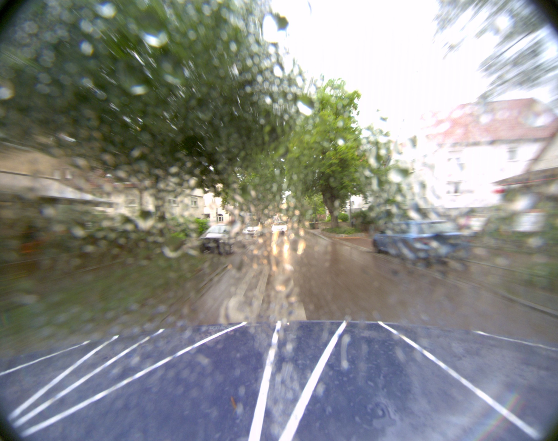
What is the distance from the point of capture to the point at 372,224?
19343 mm

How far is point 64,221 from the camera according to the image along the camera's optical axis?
31.4 ft

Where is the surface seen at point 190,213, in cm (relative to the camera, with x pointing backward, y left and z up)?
(-2379, 1088, 112)

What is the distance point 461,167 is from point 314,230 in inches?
662

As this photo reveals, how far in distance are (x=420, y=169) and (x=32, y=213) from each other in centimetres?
2604

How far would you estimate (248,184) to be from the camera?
25.1 m

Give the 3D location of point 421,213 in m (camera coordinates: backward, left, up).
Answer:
(-17.97, -12.95, 0.87)

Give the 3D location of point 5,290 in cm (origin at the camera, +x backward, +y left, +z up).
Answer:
(-312, 437, -108)

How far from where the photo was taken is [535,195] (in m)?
8.59

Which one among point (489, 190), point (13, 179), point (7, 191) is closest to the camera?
point (7, 191)

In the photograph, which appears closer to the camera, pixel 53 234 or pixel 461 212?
pixel 53 234

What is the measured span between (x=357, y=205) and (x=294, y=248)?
26043mm

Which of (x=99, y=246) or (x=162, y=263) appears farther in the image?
(x=99, y=246)

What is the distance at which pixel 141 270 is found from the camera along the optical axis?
5197 mm

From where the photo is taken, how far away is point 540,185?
947 centimetres

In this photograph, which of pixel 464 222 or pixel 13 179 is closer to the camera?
pixel 13 179

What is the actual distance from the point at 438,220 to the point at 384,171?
588 centimetres

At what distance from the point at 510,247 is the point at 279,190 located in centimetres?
2084

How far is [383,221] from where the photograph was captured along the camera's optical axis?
55.6 ft

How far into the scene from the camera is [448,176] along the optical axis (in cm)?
1586

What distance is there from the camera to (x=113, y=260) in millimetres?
5168

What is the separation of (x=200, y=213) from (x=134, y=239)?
18787mm

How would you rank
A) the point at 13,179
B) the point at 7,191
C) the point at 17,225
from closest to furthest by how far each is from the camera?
the point at 7,191 → the point at 13,179 → the point at 17,225
